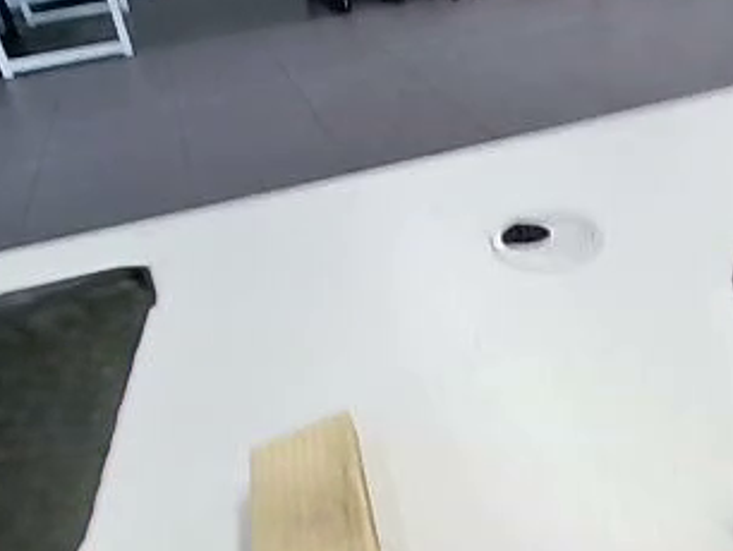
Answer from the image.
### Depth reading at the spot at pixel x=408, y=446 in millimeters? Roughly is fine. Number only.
297

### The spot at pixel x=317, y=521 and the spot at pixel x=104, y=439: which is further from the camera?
spot at pixel x=317, y=521

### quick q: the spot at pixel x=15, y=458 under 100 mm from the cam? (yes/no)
Yes

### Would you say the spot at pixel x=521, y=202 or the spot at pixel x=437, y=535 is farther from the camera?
spot at pixel x=521, y=202

